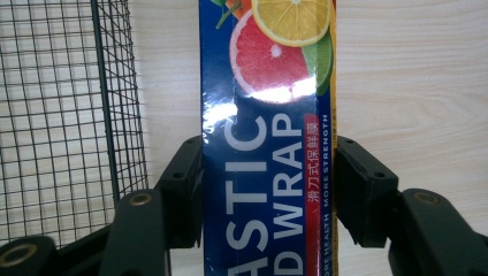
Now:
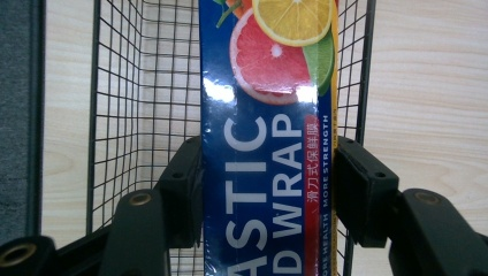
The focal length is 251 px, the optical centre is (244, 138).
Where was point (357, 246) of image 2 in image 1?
hidden
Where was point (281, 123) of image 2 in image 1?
moved
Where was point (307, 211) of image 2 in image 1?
moved
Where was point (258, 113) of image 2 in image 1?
moved
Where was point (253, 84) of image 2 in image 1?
moved
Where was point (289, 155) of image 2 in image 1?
moved
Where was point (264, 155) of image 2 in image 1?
moved
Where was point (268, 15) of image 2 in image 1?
moved
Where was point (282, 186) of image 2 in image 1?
moved
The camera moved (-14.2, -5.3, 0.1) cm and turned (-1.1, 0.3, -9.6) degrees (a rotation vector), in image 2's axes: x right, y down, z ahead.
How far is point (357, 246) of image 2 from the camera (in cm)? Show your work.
Match in image 1: hidden, so can't triangulate
Estimated depth ~ 23.3 cm
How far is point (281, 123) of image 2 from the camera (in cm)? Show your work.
Match in image 1: it moved, so can't triangulate
Estimated depth ~ 7.2 cm
